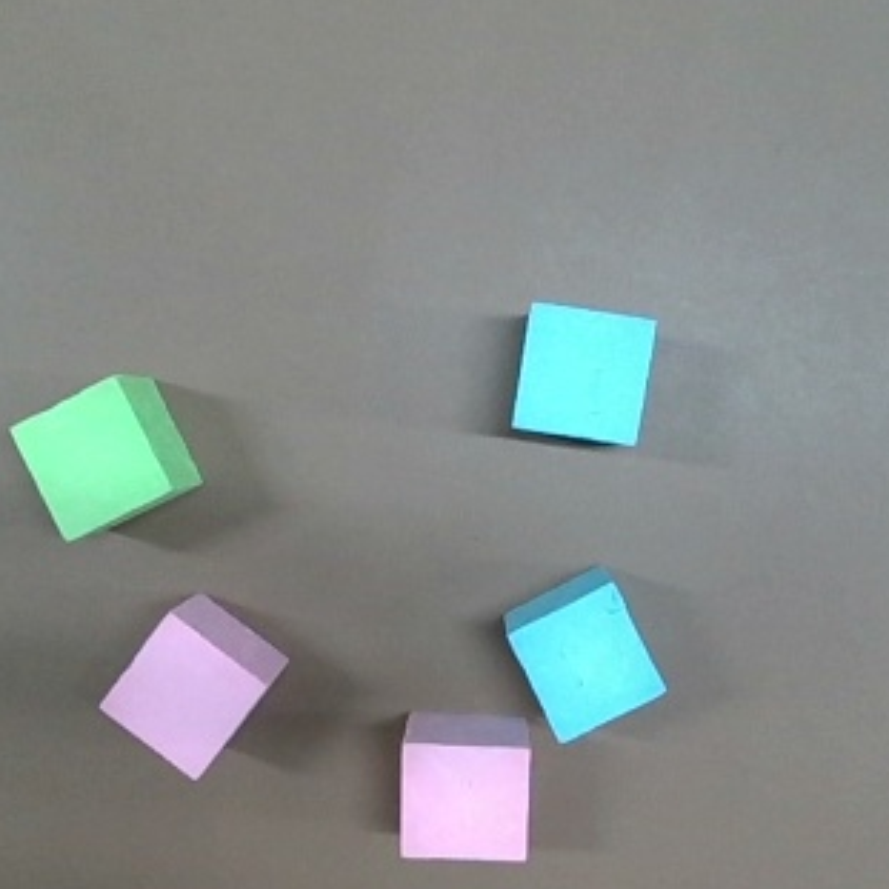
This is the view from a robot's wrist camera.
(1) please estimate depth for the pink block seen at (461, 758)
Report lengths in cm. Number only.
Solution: 54.3
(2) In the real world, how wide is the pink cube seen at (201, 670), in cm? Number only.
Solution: 5.9
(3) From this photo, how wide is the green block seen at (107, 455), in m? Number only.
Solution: 0.072
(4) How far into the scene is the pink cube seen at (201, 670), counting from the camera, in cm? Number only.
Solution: 53.3
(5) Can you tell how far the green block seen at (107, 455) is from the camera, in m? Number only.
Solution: 0.520
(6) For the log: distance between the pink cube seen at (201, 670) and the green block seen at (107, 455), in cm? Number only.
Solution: 11.1
